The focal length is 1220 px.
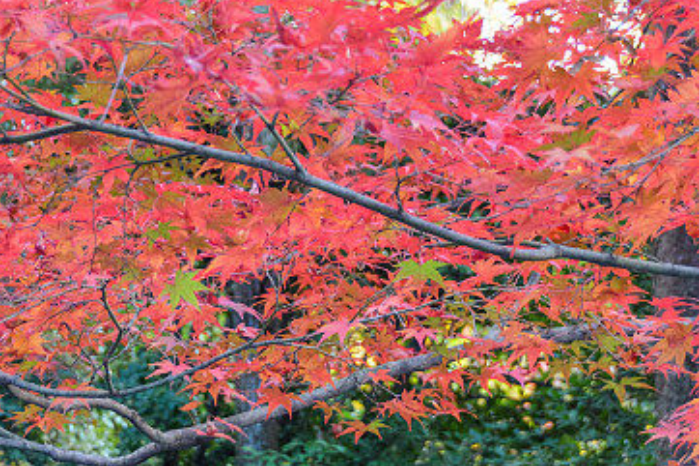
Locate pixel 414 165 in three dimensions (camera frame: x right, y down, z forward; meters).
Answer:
(0.14, -0.15, 2.64)

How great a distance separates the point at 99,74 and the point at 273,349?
1.53 metres

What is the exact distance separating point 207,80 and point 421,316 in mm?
1692

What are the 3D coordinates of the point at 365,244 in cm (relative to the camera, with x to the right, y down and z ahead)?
(4, 3, 316)

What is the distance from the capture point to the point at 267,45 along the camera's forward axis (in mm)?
2121

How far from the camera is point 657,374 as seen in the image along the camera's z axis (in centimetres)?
477

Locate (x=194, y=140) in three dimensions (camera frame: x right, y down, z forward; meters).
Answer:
(-0.30, -0.18, 2.39)

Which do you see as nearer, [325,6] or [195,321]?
[325,6]

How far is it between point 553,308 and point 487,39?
2.62ft

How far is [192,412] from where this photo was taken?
7594 mm

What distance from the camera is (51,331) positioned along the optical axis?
3.82m

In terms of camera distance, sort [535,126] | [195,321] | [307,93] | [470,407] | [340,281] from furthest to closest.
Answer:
[470,407]
[195,321]
[340,281]
[535,126]
[307,93]

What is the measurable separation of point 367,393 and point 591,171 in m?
4.69

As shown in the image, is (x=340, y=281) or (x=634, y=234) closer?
(x=634, y=234)

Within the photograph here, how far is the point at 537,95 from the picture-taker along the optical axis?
2.78 meters

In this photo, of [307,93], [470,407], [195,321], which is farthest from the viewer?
[470,407]

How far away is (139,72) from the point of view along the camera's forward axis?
226 cm

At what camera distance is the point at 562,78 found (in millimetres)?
2416

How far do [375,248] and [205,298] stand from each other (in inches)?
28.0

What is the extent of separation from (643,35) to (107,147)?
45.5 inches

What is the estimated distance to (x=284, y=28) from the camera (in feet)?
7.15

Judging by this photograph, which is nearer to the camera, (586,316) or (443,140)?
(443,140)

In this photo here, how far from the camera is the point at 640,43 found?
2479 millimetres
